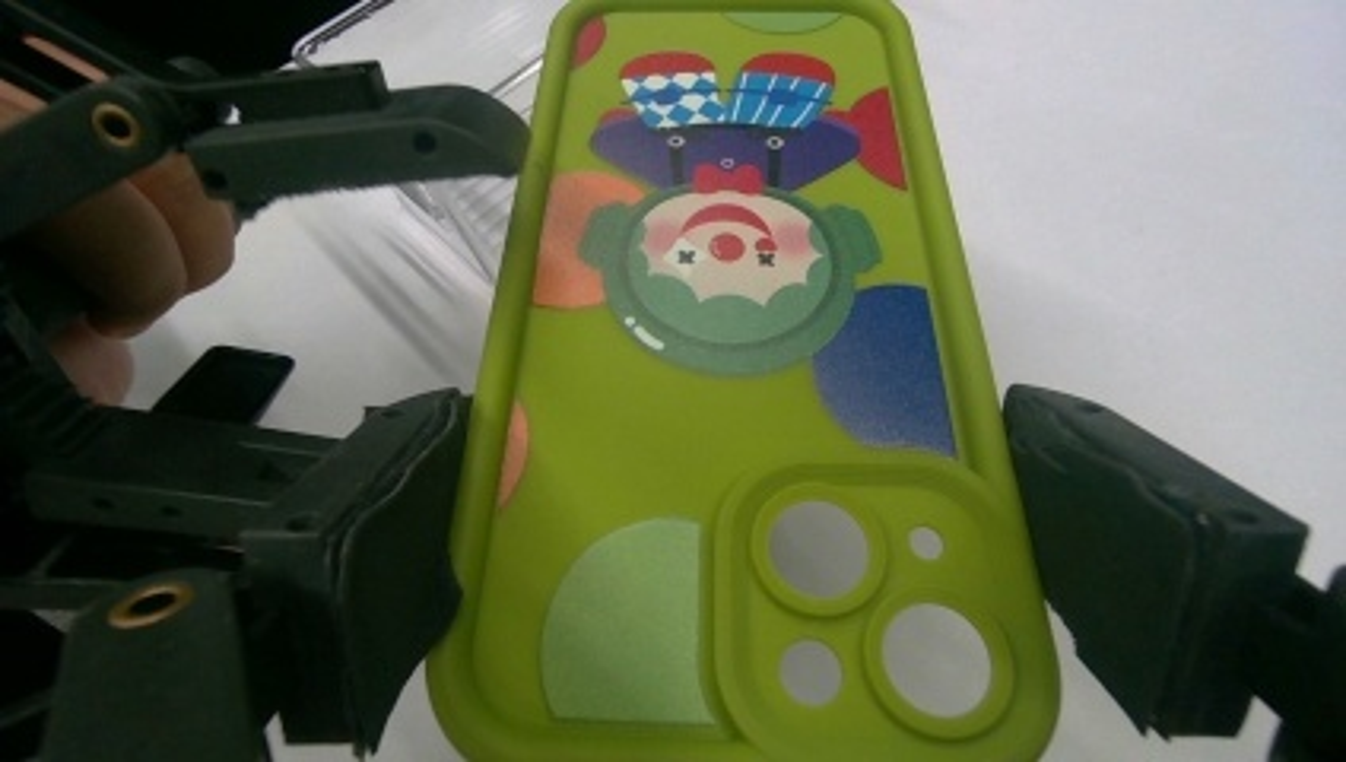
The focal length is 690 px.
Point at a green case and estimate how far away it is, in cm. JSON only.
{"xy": [741, 547], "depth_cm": 7.9}
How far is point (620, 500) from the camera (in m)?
0.083
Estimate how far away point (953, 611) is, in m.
0.075
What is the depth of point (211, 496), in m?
0.114
